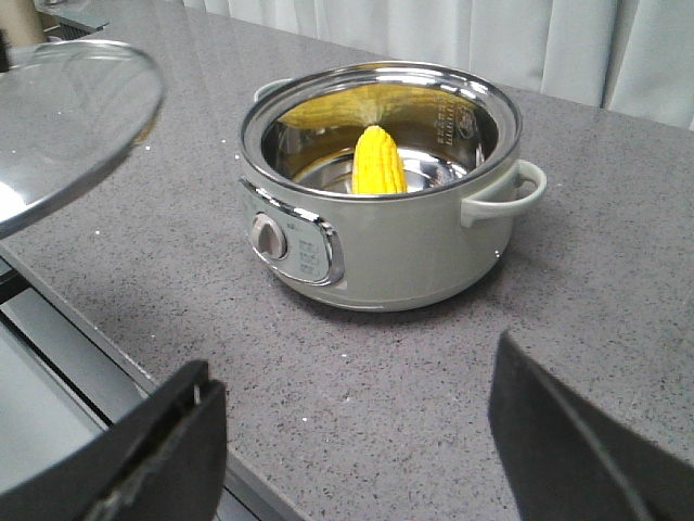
What forward distance along the tool axis separates the fingertips from the pot at (394, 252)? No need to be exact. Tell me briefly. -> Roughly 27 centimeters.
Can you tell me the distance from the gripper's fingers to the corn at (376, 170)? No need to be exact. Tell me briefly. -> About 38 centimeters from the corn at (376, 170).
Where does the pot at (394, 252) sit, left or right, with respect to the gripper? Tell me briefly. -> Right!
